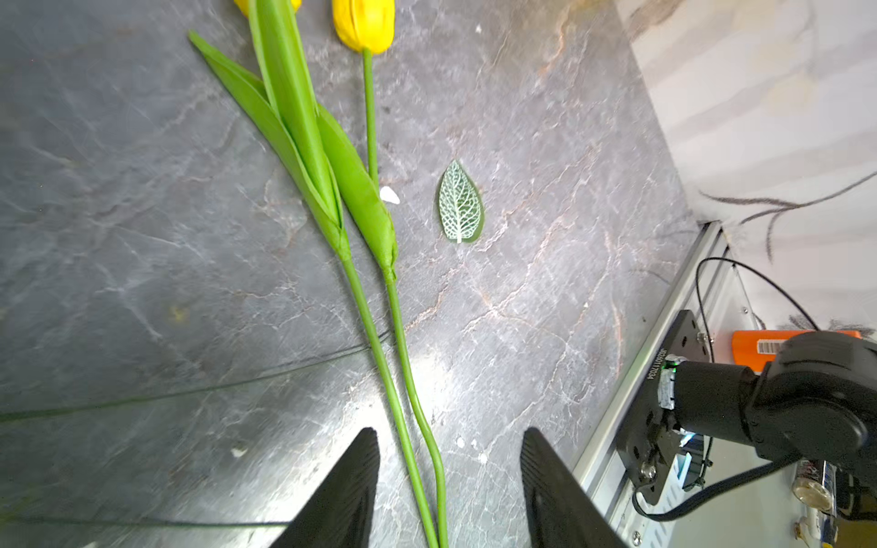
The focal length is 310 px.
Question: Where does the yellow tulip at pixel column 363, row 18 sit laterally compared with the fingertips? Reply in plain English.
Answer: The lateral offset of the yellow tulip at pixel column 363, row 18 from the gripper fingertips is 4.2cm left.

Question: What is the remaining forward travel for the fingers to reach the yellow tulip at pixel column 363, row 18? Reply in plain English.
Answer: The forward offset of the yellow tulip at pixel column 363, row 18 from the gripper's fingertips along the gripper's pointing direction is 13.4cm.

Question: If the end effector wanted to touch the green stem at pixel column 348, row 263, how should it shift along each of its own axes? Reply in plain English.
Answer: The gripper-frame move from the fingertips to the green stem at pixel column 348, row 263 is 4.8cm left, 2.3cm up and 7.5cm forward.

